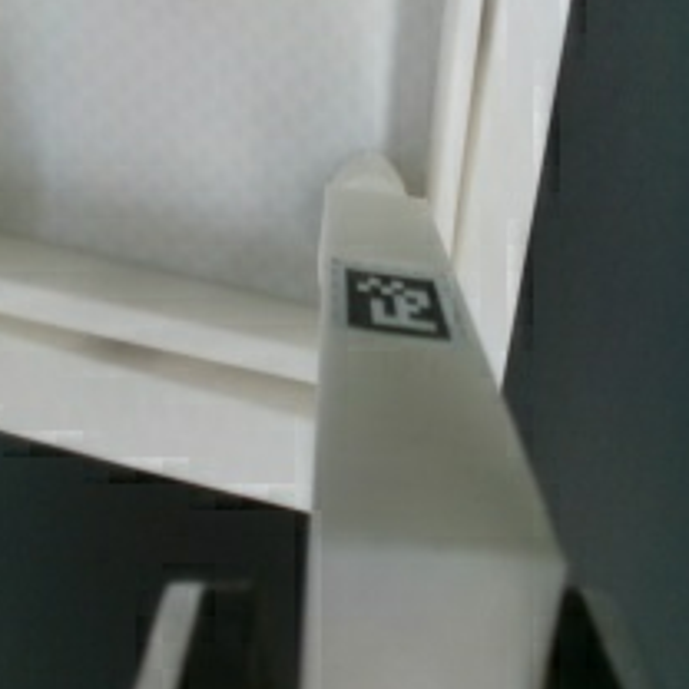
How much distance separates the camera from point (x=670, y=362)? 20.5 centimeters
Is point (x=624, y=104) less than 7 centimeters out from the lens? no
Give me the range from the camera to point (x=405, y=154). 18.7 centimeters
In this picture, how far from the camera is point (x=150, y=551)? 22.2 centimeters
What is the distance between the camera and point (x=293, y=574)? 22.4 centimeters
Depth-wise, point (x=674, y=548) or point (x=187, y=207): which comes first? point (x=187, y=207)
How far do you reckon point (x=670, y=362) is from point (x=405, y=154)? 11.6 centimeters
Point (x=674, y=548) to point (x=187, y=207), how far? 21.5 centimeters
